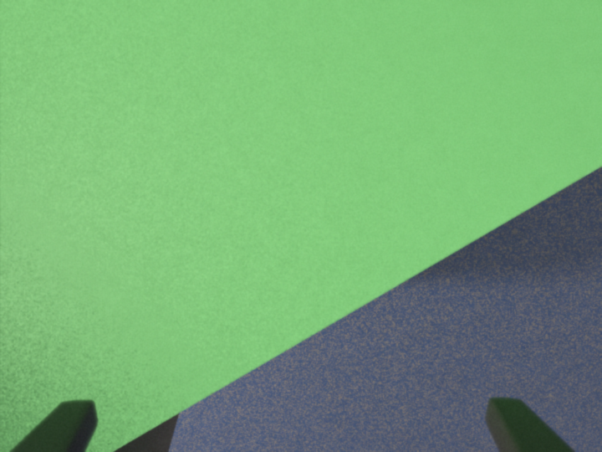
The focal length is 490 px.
Lining the jaws up with pixel (492, 160) requires a translation of 85mm to the right and 18mm up.
Lining the jaws up with pixel (187, 48) requires a translation of 40mm to the left and 63mm up.
Relative to the camera, pixel (83, 363) sits at a depth of 250mm.
The left/right gap between the gripper fingers and pixel (83, 363) measures 107mm to the left.
In the pointing direction, the distance still to close between the jaws and pixel (187, 48) is 123mm.
From the viewpoint of this photo, pixel (492, 160) is 209mm away.
